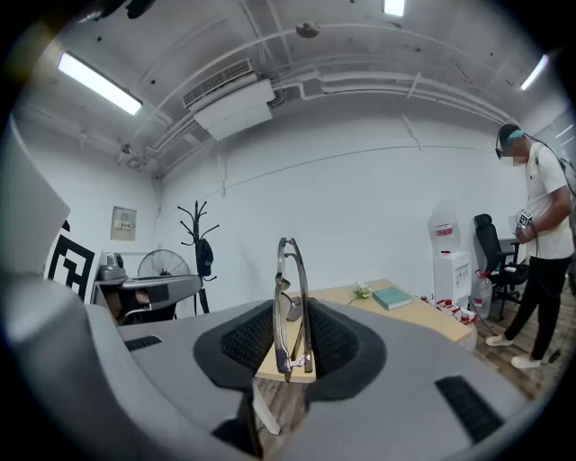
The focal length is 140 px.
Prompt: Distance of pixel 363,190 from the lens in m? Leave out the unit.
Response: 1.42

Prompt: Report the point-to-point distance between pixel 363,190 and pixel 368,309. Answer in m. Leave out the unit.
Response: 1.23

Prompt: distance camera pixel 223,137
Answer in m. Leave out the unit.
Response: 1.78

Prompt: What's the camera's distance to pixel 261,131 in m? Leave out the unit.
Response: 1.90

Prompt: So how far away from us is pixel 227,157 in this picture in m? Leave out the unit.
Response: 2.00

